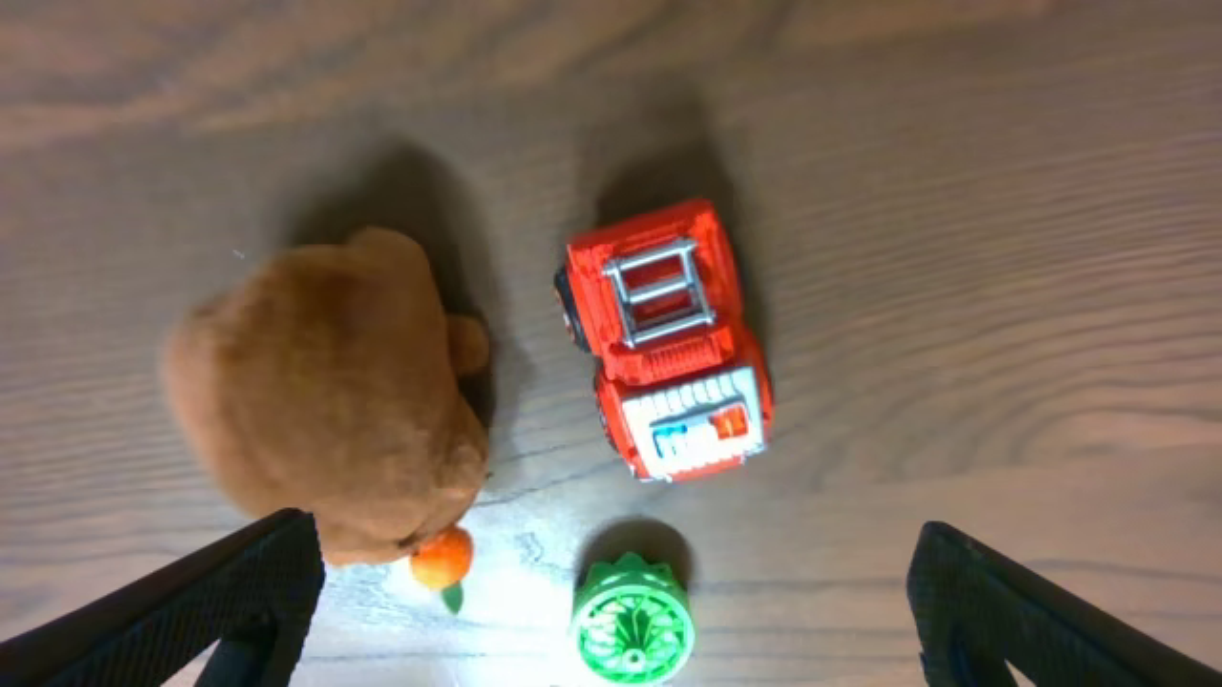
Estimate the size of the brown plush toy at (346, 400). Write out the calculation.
Real size ≈ 9.9 cm
Edge pixels: (255, 274), (440, 529)
Apparent size = √((440 − 255)² + (529 − 274)²) = 315 px
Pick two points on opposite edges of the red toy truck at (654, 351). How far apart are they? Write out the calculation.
Real size ≈ 4.8 cm
Edge pixels: (598, 369), (744, 323)
Apparent size = √((744 − 598)² + (369 − 323)²) = 153 px
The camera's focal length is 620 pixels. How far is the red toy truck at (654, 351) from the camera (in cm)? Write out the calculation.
Distance = focal length × real size ÷ apparent size = 620 × 4.8 ÷ 153 = 19.5 cm
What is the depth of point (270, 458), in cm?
16.7
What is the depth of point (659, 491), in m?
0.26
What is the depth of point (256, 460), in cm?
16.7
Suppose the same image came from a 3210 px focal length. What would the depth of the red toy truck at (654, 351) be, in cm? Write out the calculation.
Distance = focal length × real size ÷ apparent size = 3210 × 4.8 ÷ 153 = 100.7 cm
